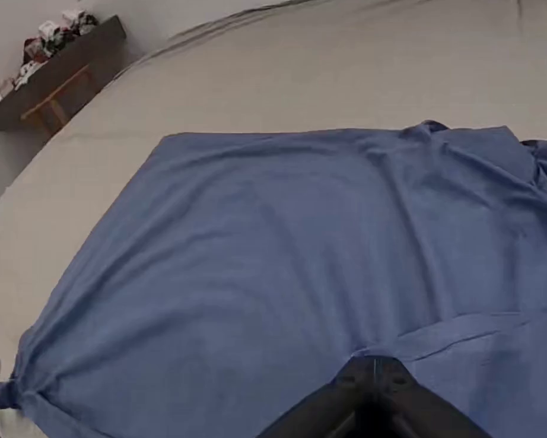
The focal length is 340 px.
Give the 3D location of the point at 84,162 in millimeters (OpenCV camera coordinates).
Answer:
(-462, -129, 745)

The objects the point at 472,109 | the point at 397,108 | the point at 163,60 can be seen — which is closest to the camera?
the point at 472,109

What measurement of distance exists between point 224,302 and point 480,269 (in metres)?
0.237

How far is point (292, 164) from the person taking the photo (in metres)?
0.430

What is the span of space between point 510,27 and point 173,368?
86.0cm

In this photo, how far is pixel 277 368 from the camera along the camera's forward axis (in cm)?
25.9

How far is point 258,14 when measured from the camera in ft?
3.900

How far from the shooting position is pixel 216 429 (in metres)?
0.242

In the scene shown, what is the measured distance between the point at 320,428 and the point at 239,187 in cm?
37.8

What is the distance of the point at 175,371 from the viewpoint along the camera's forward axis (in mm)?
292

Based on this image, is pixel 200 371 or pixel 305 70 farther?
pixel 305 70

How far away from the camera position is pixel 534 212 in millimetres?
240

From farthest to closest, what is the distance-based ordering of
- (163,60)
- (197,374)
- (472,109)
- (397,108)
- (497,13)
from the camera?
(163,60) → (497,13) → (397,108) → (472,109) → (197,374)

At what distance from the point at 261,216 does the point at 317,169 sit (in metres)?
0.090

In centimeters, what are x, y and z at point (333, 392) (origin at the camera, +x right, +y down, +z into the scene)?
(1.4, 4.9, 8.6)

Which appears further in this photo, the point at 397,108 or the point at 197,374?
the point at 397,108

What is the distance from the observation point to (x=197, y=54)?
40.19 inches

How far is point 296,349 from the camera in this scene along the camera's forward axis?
264 mm

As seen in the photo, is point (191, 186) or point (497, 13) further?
point (497, 13)

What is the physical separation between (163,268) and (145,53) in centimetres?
171.2

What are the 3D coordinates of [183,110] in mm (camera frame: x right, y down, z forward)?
(-201, -226, 699)

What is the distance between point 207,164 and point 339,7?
0.793 m

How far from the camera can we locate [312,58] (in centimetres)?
66.7
